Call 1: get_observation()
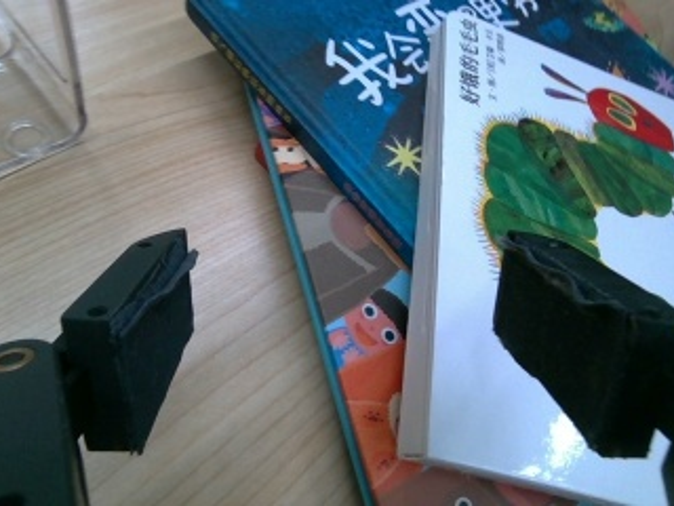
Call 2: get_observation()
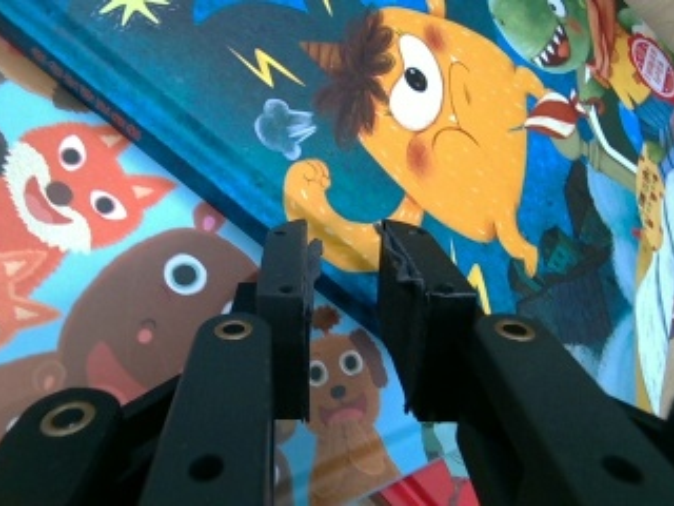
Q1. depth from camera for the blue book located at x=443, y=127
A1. Estimated at 12.8 centimeters.

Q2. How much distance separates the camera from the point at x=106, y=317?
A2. Looks like 9.0 centimeters.

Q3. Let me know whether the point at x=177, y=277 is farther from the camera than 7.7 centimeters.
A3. yes

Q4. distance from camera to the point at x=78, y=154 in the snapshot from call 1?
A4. About 15.8 centimeters.

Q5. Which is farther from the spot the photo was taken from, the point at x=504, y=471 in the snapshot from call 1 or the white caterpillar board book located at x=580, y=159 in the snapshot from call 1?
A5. The white caterpillar board book located at x=580, y=159 in the snapshot from call 1.

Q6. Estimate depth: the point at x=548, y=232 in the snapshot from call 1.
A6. About 15.2 centimeters from the camera.

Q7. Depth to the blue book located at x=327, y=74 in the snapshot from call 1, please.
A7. Somewhere near 17.4 centimeters.

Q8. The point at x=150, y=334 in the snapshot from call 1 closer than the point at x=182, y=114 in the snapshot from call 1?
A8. yes

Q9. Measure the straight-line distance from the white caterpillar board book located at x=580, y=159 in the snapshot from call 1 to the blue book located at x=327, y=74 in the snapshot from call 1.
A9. Looks like 10.1 centimeters.

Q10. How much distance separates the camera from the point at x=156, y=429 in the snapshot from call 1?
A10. It's about 13.1 centimeters away.

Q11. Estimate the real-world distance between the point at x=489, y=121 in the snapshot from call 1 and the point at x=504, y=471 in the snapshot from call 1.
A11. Approximately 11.9 centimeters.

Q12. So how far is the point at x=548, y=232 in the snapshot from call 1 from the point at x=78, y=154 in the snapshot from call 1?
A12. Roughly 16.3 centimeters.

